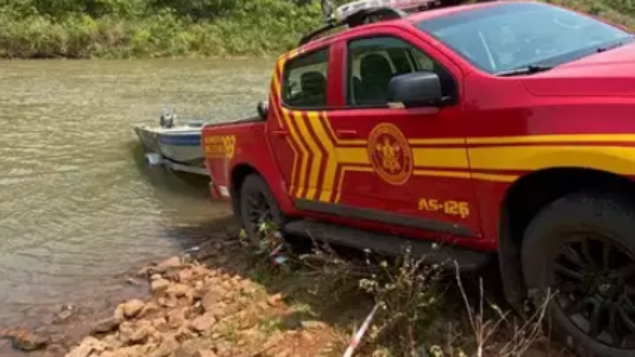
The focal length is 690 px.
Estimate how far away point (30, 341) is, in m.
4.809
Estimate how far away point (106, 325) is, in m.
4.875
